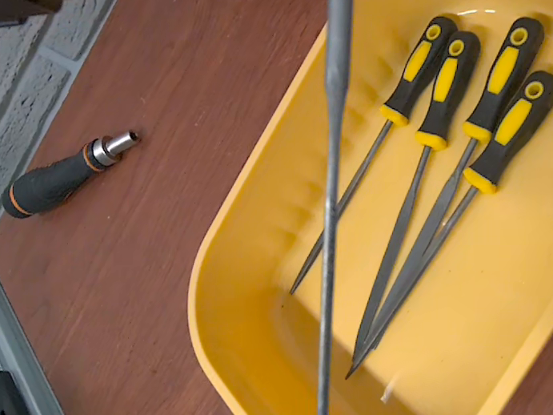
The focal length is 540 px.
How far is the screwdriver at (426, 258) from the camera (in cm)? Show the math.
Actual span: about 17.4 cm
Opposite edges: (349, 374), (552, 74)
Apparent span = sqrt((552 - 349)^2 + (374 - 74)^2) = 362 px
Distance from the camera = focal length * actual span / apparent span = 540 * 17.4 / 362 = 26.0 cm
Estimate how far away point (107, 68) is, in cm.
51.2
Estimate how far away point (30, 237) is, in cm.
51.3
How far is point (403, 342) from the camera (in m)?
0.278
